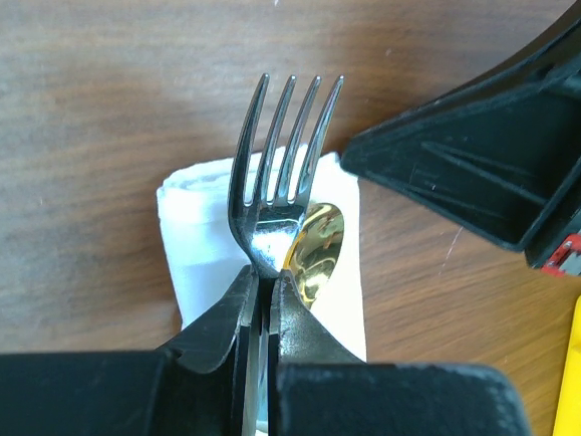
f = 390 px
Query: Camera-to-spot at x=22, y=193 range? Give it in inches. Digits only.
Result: 5.5
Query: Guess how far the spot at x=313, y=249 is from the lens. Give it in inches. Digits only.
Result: 6.4
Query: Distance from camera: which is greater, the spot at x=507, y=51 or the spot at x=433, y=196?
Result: spot at x=507, y=51
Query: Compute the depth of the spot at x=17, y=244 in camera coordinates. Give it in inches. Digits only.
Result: 5.6
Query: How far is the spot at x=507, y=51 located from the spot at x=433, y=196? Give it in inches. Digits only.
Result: 4.2
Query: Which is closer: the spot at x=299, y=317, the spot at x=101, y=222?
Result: spot at x=299, y=317
